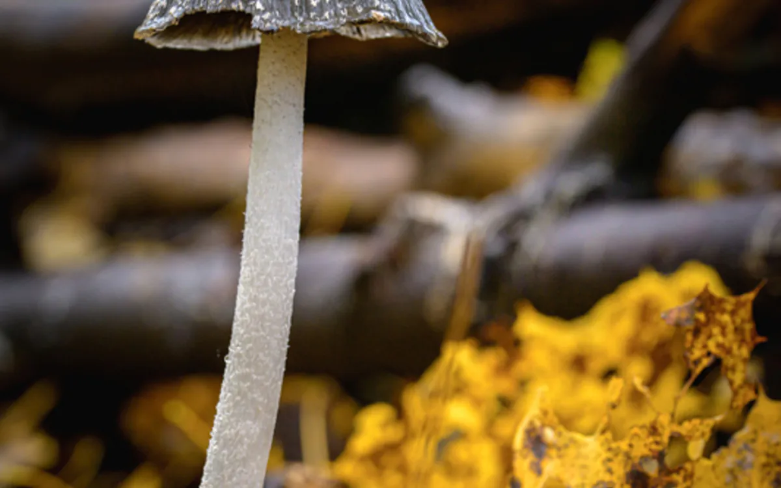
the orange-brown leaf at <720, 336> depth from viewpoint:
9.8 in
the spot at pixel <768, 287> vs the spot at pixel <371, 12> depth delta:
3.5 in
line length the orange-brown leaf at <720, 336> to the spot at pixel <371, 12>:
4.2 in
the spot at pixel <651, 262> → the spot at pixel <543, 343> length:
1.8 in
